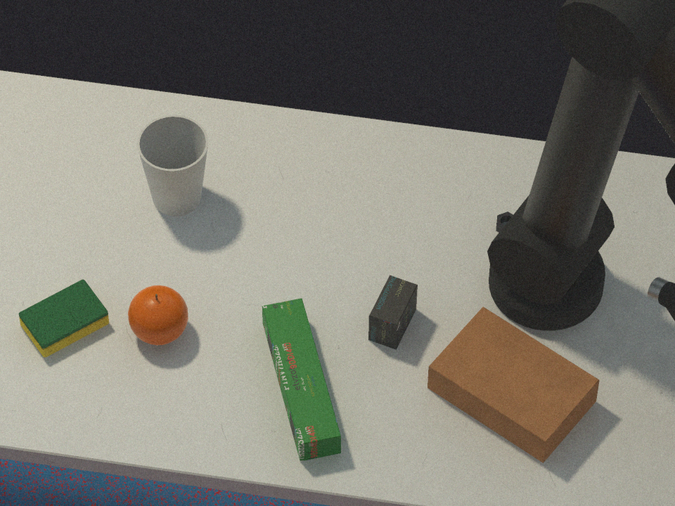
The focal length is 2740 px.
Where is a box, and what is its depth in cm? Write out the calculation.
Location: (392, 312)
Edges: (377, 342), (408, 281)
Apparent size = sqrt((408 - 377)^2 + (342 - 281)^2) = 68 px
Real size ≈ 8.4 cm
Distance from the camera = focal length * real size / apparent size = 2740 * 8.4 / 68 = 338.5 cm
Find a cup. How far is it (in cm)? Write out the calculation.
Location: (174, 162)
Edges: (164, 116), (192, 210)
Apparent size = sqrt((192 - 164)^2 + (210 - 116)^2) = 98 px
Real size ≈ 12.9 cm
Distance from the camera = focal length * real size / apparent size = 2740 * 12.9 / 98 = 360.7 cm
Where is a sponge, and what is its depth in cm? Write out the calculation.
Location: (64, 318)
Edges: (29, 336), (98, 299)
Apparent size = sqrt((98 - 29)^2 + (336 - 299)^2) = 78 px
Real size ≈ 9.7 cm
Distance from the camera = focal length * real size / apparent size = 2740 * 9.7 / 78 = 340.7 cm
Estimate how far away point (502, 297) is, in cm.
337.2
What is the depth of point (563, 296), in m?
3.37
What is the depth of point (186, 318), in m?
3.34
